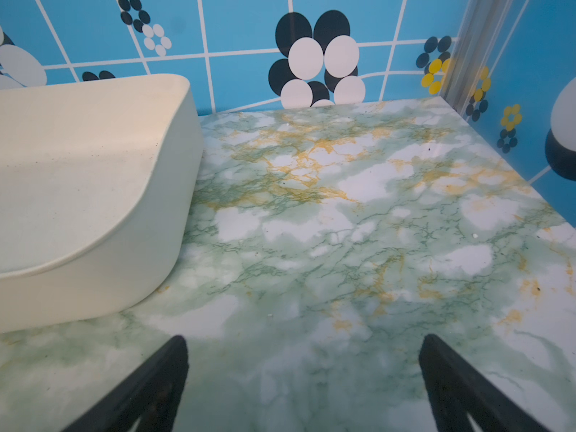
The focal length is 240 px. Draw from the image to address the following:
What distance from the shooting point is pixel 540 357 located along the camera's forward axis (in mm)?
149

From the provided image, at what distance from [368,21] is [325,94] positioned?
0.111 metres

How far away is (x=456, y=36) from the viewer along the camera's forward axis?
36.2 cm

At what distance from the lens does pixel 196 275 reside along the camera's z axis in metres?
0.204

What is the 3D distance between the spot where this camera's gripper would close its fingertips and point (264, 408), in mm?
77

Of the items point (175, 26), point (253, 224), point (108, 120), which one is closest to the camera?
point (253, 224)

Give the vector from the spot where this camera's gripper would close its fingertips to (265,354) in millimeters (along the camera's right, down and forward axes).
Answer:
(-19, 37, 67)

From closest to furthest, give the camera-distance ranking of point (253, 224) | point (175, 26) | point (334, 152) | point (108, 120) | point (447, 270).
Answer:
point (447, 270) → point (253, 224) → point (334, 152) → point (108, 120) → point (175, 26)

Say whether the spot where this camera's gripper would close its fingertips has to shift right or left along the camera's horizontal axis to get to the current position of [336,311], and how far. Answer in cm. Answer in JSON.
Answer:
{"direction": "right", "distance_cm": 3.2}

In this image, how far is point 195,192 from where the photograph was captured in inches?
10.64

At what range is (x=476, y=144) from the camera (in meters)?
0.299

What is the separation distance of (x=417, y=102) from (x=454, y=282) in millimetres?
310

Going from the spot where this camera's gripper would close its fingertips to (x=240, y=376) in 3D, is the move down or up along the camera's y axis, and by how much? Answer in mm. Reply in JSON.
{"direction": "down", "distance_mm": 46}

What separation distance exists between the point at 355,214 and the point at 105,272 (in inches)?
7.82

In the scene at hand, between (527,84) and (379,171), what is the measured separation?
0.772ft

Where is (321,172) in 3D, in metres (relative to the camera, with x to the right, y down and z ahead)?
(0.040, -0.048, 0.281)

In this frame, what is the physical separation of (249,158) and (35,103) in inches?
10.49

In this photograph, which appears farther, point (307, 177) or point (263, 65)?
point (263, 65)

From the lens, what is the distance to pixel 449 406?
7.4 centimetres

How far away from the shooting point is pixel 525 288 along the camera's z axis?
0.178 meters

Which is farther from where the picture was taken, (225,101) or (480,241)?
(225,101)

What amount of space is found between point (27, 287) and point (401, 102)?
0.462 metres

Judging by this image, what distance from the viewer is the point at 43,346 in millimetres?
177

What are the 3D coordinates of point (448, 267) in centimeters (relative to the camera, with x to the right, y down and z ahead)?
(13.2, 3.9, 19.3)

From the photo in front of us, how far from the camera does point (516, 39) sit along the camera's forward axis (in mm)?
308

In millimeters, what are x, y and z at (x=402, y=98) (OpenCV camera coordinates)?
(205, -196, 419)
